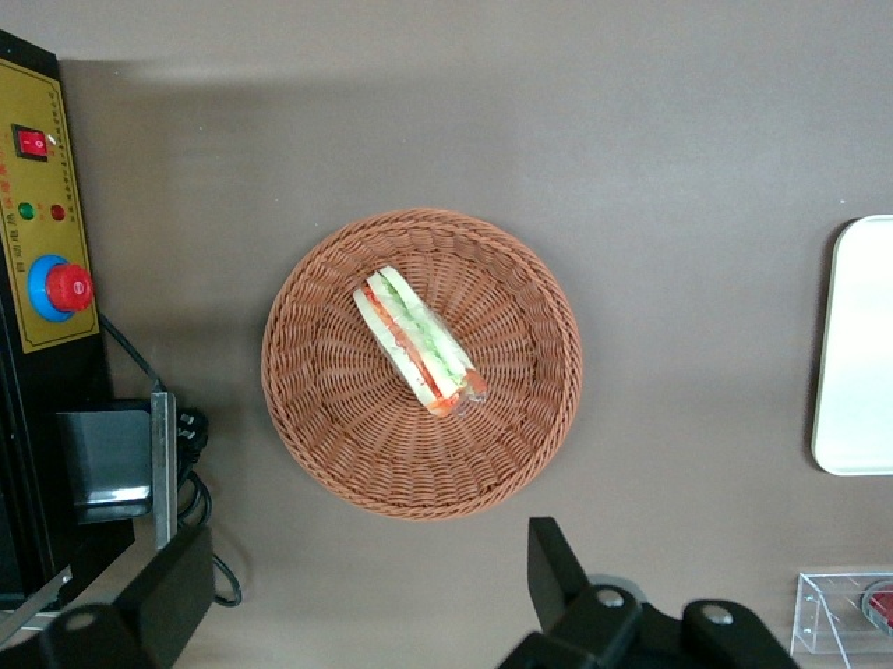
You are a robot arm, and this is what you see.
If the tray at <853, 347> gets towed away from the middle of the image, which side goes last, right or left?
=> left
If a claw at its widest opening fit the sandwich at <415, 342> with no room to spare, could it pick up the basket at <321, 432>?
=> no
